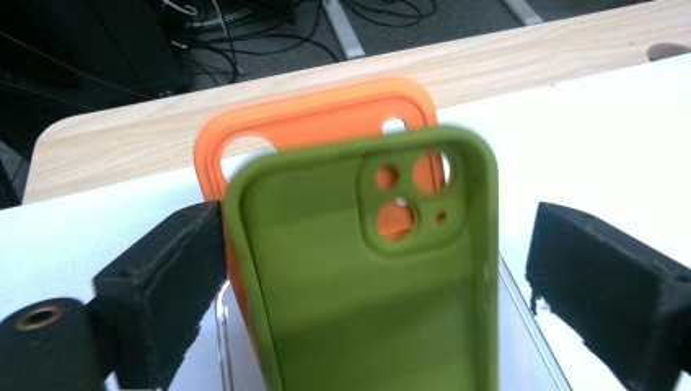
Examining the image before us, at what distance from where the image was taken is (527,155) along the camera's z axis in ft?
0.797

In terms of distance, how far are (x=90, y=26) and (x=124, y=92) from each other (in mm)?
215

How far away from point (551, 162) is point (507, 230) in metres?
0.066

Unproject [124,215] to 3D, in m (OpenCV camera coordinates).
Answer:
(-0.142, 0.013, 0.226)

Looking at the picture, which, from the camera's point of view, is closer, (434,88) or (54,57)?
(434,88)

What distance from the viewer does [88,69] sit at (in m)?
1.012

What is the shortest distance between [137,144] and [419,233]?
0.875 feet

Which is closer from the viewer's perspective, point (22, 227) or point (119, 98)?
point (22, 227)

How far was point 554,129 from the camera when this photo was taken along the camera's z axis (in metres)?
0.254

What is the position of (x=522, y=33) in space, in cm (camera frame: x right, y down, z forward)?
(17.5, -16.1, 34.9)

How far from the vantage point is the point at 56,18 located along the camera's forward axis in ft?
2.929

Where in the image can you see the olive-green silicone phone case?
(367, 276)

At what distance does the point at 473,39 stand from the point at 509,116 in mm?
124

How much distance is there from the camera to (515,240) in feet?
0.691

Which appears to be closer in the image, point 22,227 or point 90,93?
point 22,227

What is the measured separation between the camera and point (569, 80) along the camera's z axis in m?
0.281

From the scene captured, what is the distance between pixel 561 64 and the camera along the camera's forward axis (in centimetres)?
32.3

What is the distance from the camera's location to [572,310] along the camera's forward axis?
0.080 meters
